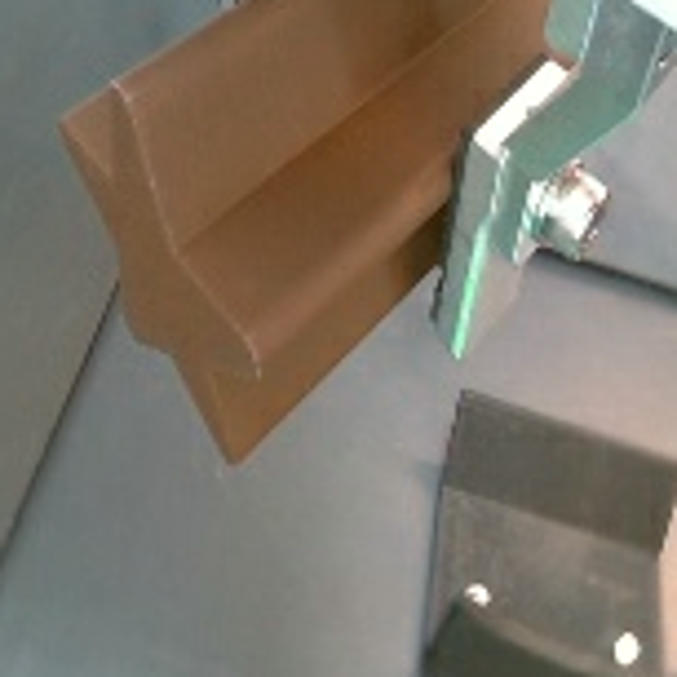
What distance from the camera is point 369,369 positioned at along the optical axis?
0.411m

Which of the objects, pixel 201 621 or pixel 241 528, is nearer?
pixel 201 621

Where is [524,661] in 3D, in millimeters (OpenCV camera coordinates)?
(79, 103, 295)

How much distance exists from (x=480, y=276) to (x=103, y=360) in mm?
310

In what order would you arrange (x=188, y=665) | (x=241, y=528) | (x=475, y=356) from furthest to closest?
1. (x=475, y=356)
2. (x=241, y=528)
3. (x=188, y=665)

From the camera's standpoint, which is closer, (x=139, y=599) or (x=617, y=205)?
(x=139, y=599)

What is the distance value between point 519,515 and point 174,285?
0.977 ft

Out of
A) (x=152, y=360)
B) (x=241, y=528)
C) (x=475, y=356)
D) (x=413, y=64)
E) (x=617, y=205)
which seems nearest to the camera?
(x=413, y=64)

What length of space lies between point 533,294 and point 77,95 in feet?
0.972

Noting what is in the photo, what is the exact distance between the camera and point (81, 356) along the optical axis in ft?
1.251

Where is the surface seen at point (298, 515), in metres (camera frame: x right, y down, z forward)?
(-0.021, 0.070, 0.365)

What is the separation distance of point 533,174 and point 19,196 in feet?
1.060

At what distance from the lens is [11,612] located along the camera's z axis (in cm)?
32.3

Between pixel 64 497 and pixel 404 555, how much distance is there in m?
0.177

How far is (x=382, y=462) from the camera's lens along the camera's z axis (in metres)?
0.385

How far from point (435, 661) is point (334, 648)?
5.0 centimetres

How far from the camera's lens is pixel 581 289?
460mm

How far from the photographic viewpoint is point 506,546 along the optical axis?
36.4 centimetres

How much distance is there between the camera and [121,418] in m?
0.376

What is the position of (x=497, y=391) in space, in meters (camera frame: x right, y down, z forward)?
(0.094, 0.024, 0.415)

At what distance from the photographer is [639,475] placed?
1.198 ft

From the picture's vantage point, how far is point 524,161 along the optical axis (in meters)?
0.111

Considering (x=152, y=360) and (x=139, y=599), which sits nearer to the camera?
(x=139, y=599)
